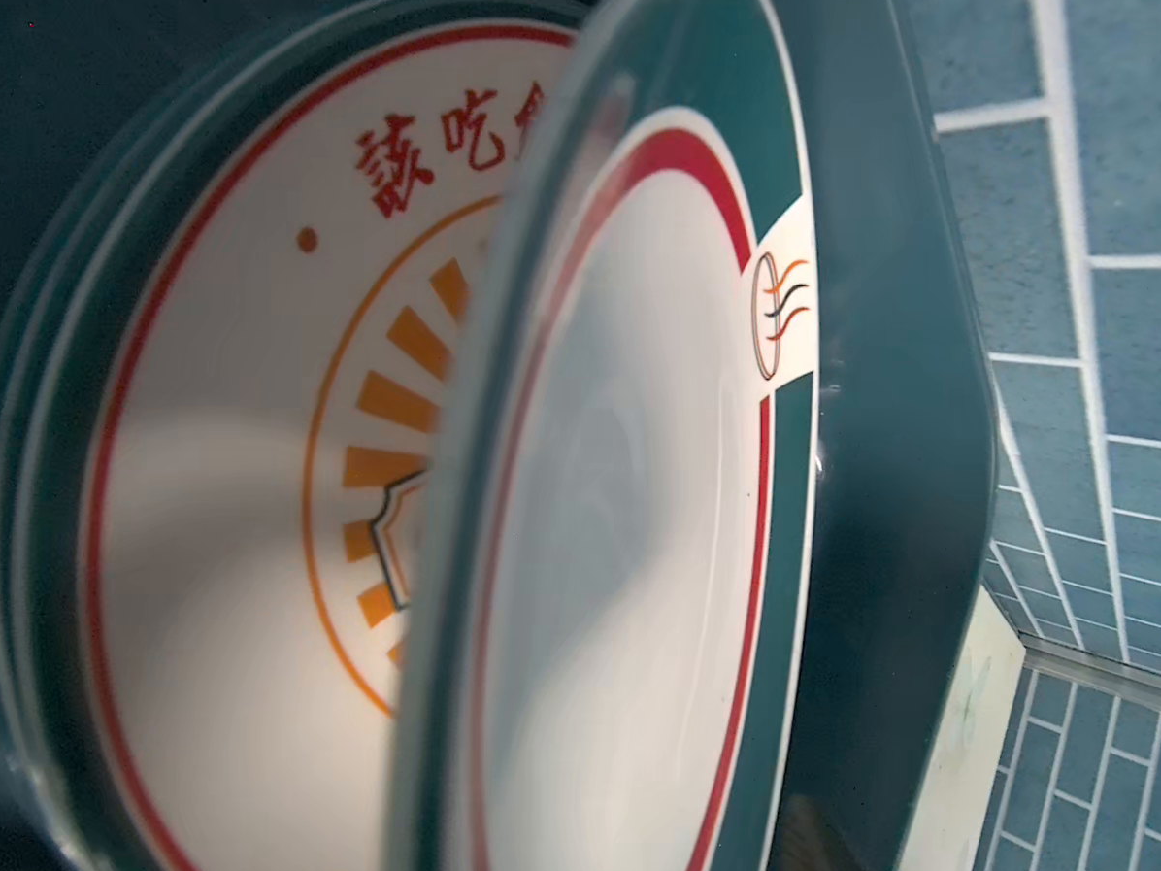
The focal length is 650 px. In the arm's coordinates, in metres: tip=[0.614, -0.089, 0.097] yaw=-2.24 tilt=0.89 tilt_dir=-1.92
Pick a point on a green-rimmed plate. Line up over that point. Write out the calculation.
Green-rimmed plate: at (231, 329)
Where the gripper would land: (448, 703)
Offset right in the picture: about -0.027 m
Offset up in the picture: about 0.067 m
Picture right, in the arm's axes = (cos(yaw), sin(yaw)) = (cos(-2.24), sin(-2.24)) = (-0.620, -0.784)
Picture up, in the arm's axes = (-sin(yaw), cos(yaw)) = (0.784, -0.620)
Move = offset right * picture right + offset up * picture up = -0.027 * (-0.620, -0.784) + 0.067 * (0.784, -0.620) = (0.069, -0.020) m
Target = tip + move = (0.614, -0.089) + (0.069, -0.020) = (0.683, -0.109) m
Distance to move = sqrt(0.069^2 + (-0.020)^2) = 0.072 m
Lined up before the move (within 0.02 m)? 0.072 >= 0.02, so no
